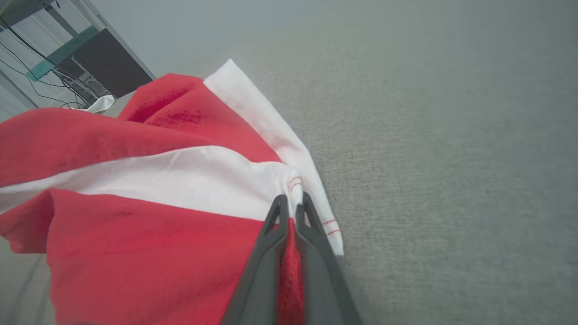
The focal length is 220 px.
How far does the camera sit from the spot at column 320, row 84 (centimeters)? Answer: approx. 18.4 centimeters
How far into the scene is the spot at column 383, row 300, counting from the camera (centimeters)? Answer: approx. 9.1 centimeters
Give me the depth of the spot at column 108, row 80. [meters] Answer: approx. 1.266 meters
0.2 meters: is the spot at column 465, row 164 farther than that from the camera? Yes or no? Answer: no
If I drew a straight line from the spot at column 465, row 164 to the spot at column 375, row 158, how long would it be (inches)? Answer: approx. 1.6 inches
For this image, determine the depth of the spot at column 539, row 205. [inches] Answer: approx. 3.4 inches
